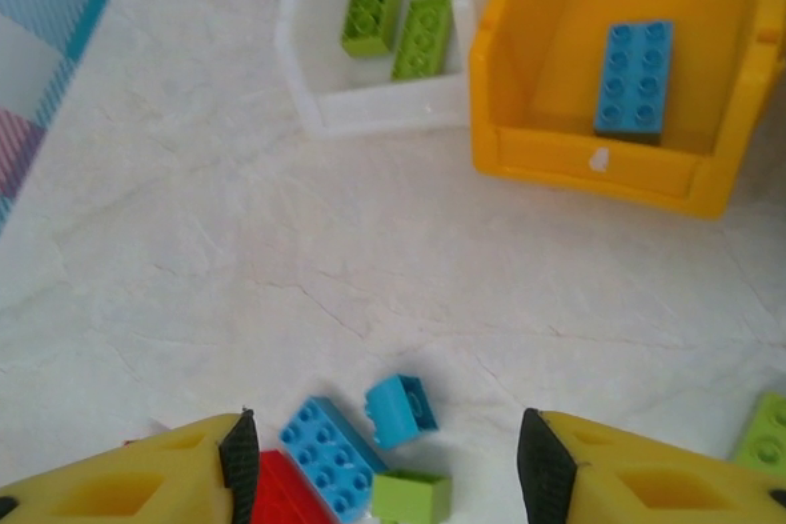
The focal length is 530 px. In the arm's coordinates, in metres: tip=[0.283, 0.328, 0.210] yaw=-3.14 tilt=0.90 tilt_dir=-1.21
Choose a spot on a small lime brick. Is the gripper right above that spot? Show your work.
Small lime brick: pixel (412, 500)
Spot straight below the gripper: (545, 439)
Error right in the picture ≈ -0.060 m
Error up in the picture ≈ -0.026 m
Picture right, in the arm's axes = (cos(yaw), sin(yaw)) = (cos(-3.14), sin(-3.14)) = (-1.000, -0.002)
Picture up, in the arm's axes = (-sin(yaw), cos(yaw)) = (0.002, -1.000)
Move = error right · picture right + error up · picture up = -0.060 · (-1.000, -0.002) + (-0.026) · (0.002, -1.000) = (0.060, 0.026) m
Goal = tip + move = (0.283, 0.328) + (0.060, 0.026) = (0.343, 0.354) m
Length of the move = √(0.060² + 0.026²) = 0.065 m
Lined up (within 0.02 m)? 0.065 ≥ 0.02, so no
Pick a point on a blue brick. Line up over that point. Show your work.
Blue brick: pixel (332, 452)
Spot straight below the gripper: (545, 439)
Error right in the picture ≈ -0.111 m
Error up in the picture ≈ -0.005 m
Picture right, in the arm's axes = (cos(yaw), sin(yaw)) = (cos(-3.14), sin(-3.14)) = (-1.000, -0.002)
Picture up, in the arm's axes = (-sin(yaw), cos(yaw)) = (0.002, -1.000)
Move = error right · picture right + error up · picture up = -0.111 · (-1.000, -0.002) + (-0.005) · (0.002, -1.000) = (0.111, 0.005) m
Goal = tip + move = (0.283, 0.328) + (0.111, 0.005) = (0.394, 0.333) m
Length of the move = √(0.111² + 0.005²) = 0.111 m
Already lined up (within 0.02 m)? 0.111 ≥ 0.02, so no
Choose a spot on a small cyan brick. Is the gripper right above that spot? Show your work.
Small cyan brick: pixel (402, 407)
Spot straight below the gripper: (545, 439)
Error right in the picture ≈ -0.064 m
Error up in the picture ≈ 0.016 m
Picture right, in the arm's axes = (cos(yaw), sin(yaw)) = (cos(-3.14), sin(-3.14)) = (-1.000, -0.002)
Picture up, in the arm's axes = (-sin(yaw), cos(yaw)) = (0.002, -1.000)
Move = error right · picture right + error up · picture up = -0.064 · (-1.000, -0.002) + 0.016 · (0.002, -1.000) = (0.064, -0.016) m
Goal = tip + move = (0.283, 0.328) + (0.064, -0.016) = (0.347, 0.312) m
Length of the move = √(0.064² + (-0.016)²) = 0.066 m
Lined up (within 0.02 m)? 0.066 ≥ 0.02, so no
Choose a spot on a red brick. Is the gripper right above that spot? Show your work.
Red brick: pixel (292, 508)
Spot straight below the gripper: (545, 439)
Error right in the picture ≈ -0.134 m
Error up in the picture ≈ -0.034 m
Picture right, in the arm's axes = (cos(yaw), sin(yaw)) = (cos(-3.14), sin(-3.14)) = (-1.000, -0.002)
Picture up, in the arm's axes = (-sin(yaw), cos(yaw)) = (0.002, -1.000)
Move = error right · picture right + error up · picture up = -0.134 · (-1.000, -0.002) + (-0.034) · (0.002, -1.000) = (0.134, 0.034) m
Goal = tip + move = (0.283, 0.328) + (0.134, 0.034) = (0.417, 0.362) m
Length of the move = √(0.134² + 0.034²) = 0.138 m
Lined up (within 0.02 m)? 0.138 ≥ 0.02, so no
